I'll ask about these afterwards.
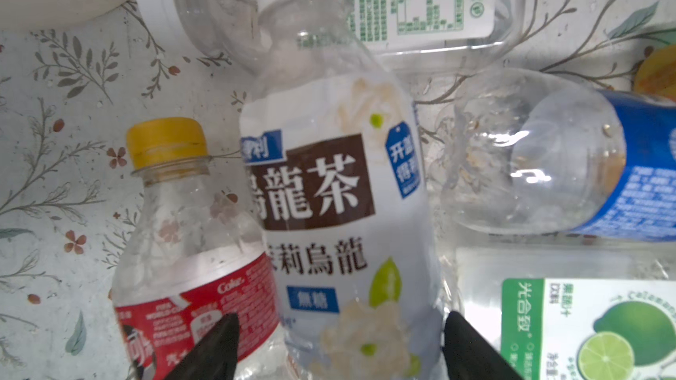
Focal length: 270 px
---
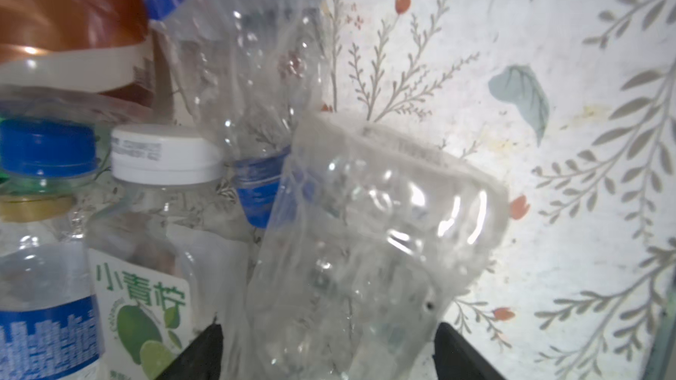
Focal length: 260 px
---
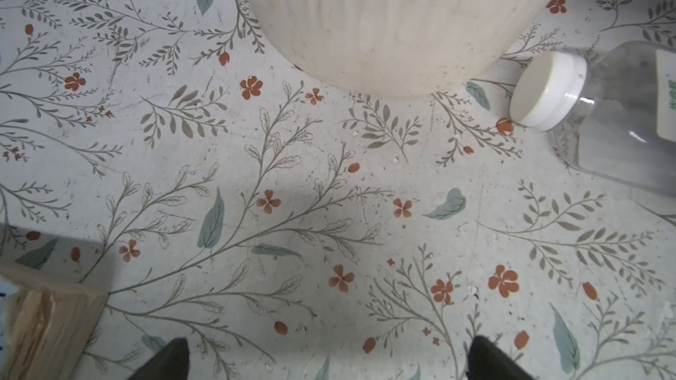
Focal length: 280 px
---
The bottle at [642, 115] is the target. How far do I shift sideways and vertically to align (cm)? Right 15.9 centimetres, up 5.6 centimetres.
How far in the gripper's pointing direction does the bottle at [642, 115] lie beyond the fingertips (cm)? Approximately 8.0 centimetres.
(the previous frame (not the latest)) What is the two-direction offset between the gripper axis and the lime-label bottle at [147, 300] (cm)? Left 7.3 centimetres, up 0.4 centimetres.
